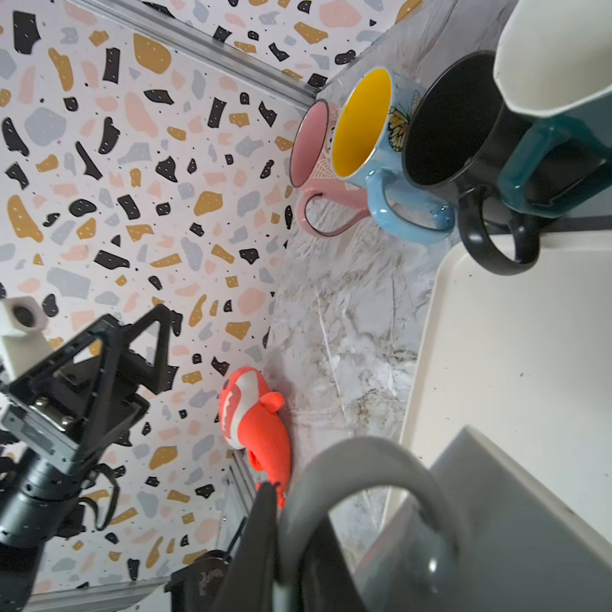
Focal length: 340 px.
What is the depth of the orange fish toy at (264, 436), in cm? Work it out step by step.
Physical span ≈ 10.3 cm
Endpoints: (227, 442), (287, 433)
Span in pixels = √((287 - 227)² + (442 - 433)²) = 61 px
Depth = focal length · physical span / span in pixels = 340 · 10.3 / 61 = 57.4 cm
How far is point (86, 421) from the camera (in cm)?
22.9
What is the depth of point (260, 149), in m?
0.71
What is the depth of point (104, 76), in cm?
59.7
